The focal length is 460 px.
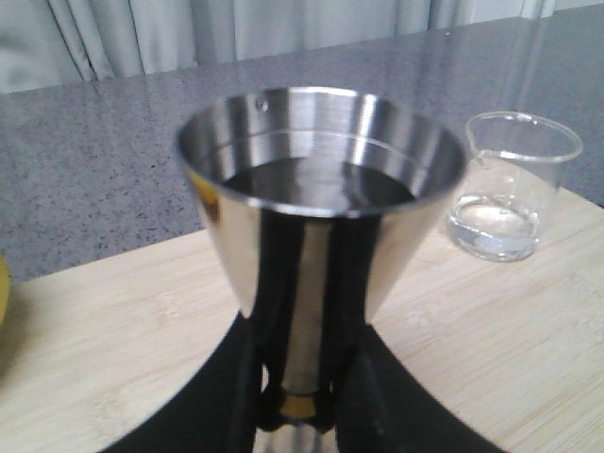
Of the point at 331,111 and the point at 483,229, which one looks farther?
the point at 483,229

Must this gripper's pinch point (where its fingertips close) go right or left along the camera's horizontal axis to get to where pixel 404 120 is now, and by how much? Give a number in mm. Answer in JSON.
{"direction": "right", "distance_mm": 21}

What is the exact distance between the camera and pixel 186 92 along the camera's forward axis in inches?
18.20

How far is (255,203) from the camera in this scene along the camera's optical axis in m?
0.060

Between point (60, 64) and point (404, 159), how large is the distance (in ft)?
1.538

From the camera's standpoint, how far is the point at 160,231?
27.5 centimetres

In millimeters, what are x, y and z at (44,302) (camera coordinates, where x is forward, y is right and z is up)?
(202, -111, -41)

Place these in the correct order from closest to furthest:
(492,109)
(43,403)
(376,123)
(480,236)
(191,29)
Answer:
(376,123)
(43,403)
(480,236)
(492,109)
(191,29)

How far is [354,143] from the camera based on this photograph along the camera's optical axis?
3.97 inches

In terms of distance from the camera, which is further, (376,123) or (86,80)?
(86,80)

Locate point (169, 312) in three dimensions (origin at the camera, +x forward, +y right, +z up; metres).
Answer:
(0.199, -0.057, -0.045)

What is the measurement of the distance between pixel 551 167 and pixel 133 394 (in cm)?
18.8

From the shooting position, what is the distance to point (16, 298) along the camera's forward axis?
205mm

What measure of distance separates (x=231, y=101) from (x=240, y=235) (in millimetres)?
37

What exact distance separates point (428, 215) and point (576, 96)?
0.489 m

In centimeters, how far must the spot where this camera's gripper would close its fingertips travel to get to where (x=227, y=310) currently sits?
9.2

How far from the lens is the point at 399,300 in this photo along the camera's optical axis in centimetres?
20.8

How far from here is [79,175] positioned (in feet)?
1.079

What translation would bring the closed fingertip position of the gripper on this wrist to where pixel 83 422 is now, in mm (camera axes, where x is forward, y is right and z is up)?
(41, -73, -39)

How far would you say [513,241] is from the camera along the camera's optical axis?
0.754 feet

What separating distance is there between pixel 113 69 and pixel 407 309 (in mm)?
426

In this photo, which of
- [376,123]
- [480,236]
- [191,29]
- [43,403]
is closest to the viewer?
[376,123]

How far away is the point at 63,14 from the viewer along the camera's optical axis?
1.442 ft

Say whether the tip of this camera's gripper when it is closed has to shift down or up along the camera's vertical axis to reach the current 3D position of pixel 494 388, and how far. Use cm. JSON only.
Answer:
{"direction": "down", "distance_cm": 3.3}

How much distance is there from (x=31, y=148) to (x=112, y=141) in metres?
0.058

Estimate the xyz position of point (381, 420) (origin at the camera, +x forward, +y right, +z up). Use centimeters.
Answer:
(6.9, 1.2, -3.1)

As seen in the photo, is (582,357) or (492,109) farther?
(492,109)
